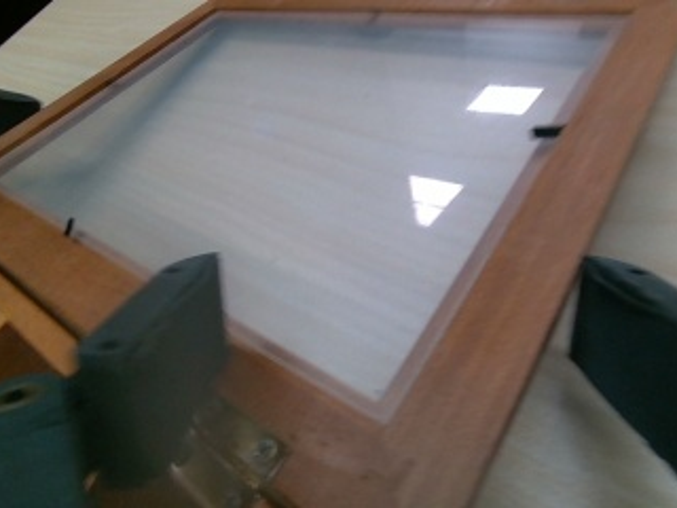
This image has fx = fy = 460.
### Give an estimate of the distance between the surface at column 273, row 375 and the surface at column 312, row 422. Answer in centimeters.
1.3

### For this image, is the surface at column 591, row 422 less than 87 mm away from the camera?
No

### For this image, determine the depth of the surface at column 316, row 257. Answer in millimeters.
170

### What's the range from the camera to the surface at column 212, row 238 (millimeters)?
196

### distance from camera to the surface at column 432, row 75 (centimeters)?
19.9

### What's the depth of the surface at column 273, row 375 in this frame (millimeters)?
87

